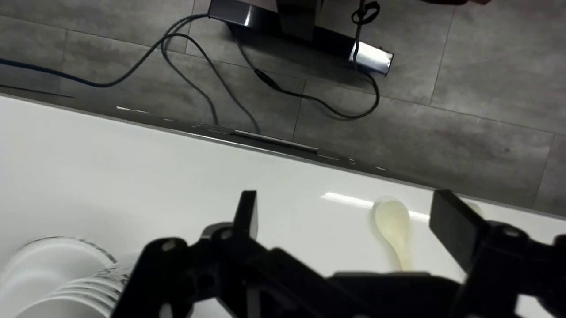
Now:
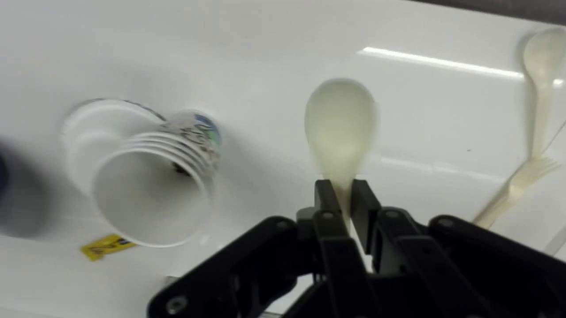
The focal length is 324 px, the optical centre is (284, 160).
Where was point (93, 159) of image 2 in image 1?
[25, 301]
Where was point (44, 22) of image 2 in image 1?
[25, 165]
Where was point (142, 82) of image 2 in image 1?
[101, 223]
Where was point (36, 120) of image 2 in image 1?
out of view
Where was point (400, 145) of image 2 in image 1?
hidden
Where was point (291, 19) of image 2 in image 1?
[247, 179]
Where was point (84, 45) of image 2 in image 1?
[55, 186]
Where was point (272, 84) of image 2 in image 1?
hidden
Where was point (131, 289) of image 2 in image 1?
out of view
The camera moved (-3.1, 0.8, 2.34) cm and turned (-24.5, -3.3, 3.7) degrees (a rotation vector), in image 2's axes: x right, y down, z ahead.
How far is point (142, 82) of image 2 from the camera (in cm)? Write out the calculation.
Match in image 1: (101, 223)
Lens distortion: small
Without the rotation = (101, 223) rotated by (24.5, 3.3, -3.7) degrees = (124, 93)
Shift in x = 124 - 142 = -18 px
Pixels from centre = 124 - 284 = -160 px
Depth = (focal length · move right - pixels from centre · move ahead) / shift = (324 · (-3.1) - (-160) · 2.34) / (-18) = (-1004.4 - (-374.4)) / (-18) = -630 / (-18) = 35.0 cm
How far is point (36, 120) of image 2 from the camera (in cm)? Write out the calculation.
Match in image 1: out of view, so can't triangulate
Depth by eye ≈ 39.0 cm
